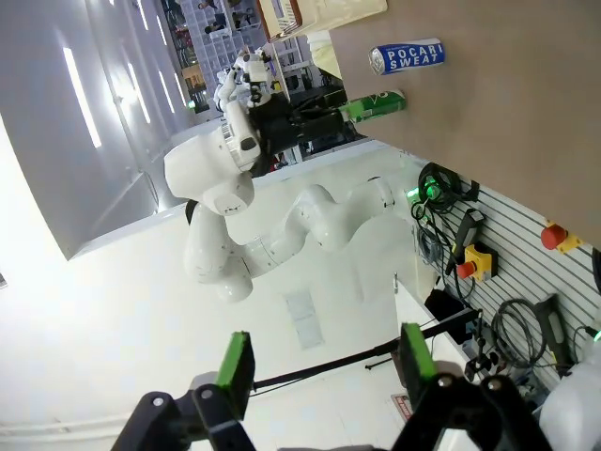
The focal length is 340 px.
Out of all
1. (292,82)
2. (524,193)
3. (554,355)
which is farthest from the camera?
(292,82)

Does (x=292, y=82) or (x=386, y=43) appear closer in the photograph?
(x=386, y=43)

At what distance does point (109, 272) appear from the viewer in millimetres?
1899

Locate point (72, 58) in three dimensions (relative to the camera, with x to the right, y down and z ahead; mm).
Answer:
(-2153, -1624, 2318)

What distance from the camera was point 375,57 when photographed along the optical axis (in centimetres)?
49.1

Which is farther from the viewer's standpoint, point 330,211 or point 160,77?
point 160,77

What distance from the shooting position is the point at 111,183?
110.37 inches

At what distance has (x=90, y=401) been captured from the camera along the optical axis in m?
2.260

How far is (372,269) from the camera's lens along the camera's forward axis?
2.246m

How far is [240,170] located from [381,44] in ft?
1.499

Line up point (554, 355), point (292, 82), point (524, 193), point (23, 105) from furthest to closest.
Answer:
1. point (292, 82)
2. point (23, 105)
3. point (554, 355)
4. point (524, 193)

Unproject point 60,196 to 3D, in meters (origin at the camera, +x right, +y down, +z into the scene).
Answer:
(-1.733, -0.263, 1.965)

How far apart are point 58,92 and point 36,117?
0.465 m

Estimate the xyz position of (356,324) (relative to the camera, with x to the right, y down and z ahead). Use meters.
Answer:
(0.378, 0.667, 2.430)

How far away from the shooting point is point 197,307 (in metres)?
2.103

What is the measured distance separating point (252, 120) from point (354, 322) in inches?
84.07

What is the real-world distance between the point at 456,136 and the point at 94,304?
2287 millimetres

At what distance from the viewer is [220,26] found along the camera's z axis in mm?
5228

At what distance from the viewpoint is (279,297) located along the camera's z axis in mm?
2191

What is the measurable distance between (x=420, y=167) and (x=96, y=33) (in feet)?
12.725

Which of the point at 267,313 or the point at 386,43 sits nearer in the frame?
the point at 386,43

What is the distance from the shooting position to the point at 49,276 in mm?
1815

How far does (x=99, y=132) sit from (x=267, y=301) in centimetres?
229.8
